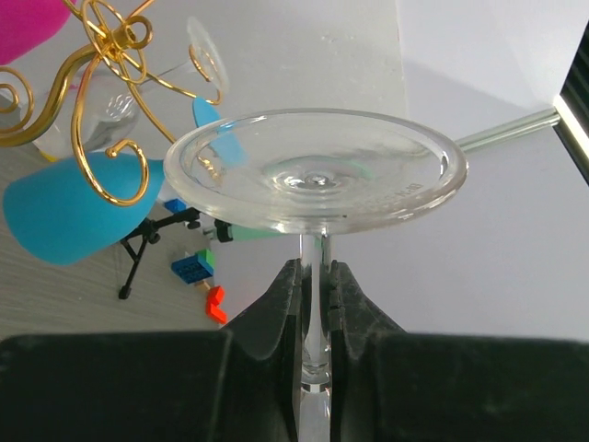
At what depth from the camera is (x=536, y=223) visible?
87.0cm

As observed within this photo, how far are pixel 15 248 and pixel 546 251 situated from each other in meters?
0.964

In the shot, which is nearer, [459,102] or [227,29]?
[227,29]

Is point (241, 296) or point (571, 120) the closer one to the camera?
point (241, 296)

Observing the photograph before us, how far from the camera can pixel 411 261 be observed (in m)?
0.920

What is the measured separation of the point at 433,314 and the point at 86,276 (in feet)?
2.218

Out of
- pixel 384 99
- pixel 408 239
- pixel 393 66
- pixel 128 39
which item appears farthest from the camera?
pixel 408 239

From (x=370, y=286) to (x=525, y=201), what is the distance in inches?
16.34

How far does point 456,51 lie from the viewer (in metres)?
0.717

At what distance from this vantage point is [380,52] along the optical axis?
0.687 metres

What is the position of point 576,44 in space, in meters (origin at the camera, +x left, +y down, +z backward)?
(-0.573, -0.358, -0.764)

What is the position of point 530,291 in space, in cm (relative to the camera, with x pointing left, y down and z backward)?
(-50.7, 15.1, -81.7)

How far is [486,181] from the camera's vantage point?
0.941 m

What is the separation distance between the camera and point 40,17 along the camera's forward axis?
1.091ft

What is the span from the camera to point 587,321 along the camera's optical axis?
30.06 inches

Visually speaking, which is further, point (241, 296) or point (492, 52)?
point (241, 296)

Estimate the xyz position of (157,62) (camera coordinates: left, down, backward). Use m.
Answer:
(0.208, -0.243, -0.620)

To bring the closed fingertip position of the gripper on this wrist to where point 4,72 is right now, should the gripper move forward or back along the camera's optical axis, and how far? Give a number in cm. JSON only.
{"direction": "forward", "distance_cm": 14.1}

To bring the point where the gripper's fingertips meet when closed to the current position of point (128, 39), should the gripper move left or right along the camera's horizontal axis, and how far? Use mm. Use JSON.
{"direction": "left", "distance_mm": 115}

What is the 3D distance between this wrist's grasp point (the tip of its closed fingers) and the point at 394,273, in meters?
0.810

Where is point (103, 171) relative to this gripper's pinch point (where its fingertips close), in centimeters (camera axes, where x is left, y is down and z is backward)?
(15.3, -5.7, -16.6)

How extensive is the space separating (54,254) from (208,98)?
183mm

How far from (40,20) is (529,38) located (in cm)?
78.7

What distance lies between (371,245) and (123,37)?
30.71 inches

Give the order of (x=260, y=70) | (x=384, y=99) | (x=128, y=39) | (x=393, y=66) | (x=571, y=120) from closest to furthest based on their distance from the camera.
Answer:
(x=128, y=39) → (x=260, y=70) → (x=393, y=66) → (x=384, y=99) → (x=571, y=120)

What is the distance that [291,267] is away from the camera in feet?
0.446

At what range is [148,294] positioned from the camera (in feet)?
2.478
